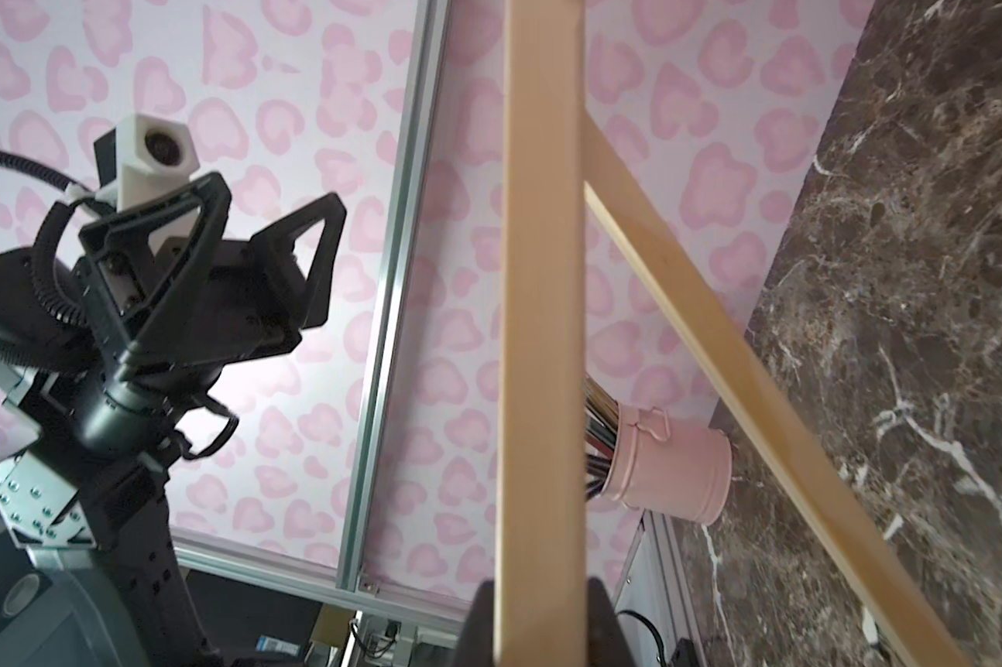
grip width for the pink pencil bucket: 11 cm
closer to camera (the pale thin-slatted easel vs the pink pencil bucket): the pale thin-slatted easel
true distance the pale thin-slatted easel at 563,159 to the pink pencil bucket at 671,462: 46 cm
